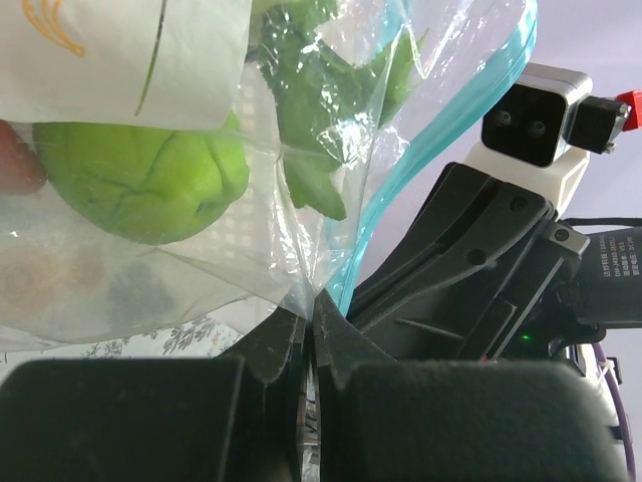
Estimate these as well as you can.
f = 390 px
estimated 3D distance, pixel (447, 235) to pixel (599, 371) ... 29.5 centimetres
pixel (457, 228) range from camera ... 19.1 centimetres
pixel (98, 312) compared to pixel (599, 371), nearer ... pixel (98, 312)
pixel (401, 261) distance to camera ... 18.0 centimetres
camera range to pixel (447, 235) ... 18.8 centimetres
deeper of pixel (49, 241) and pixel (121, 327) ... pixel (121, 327)
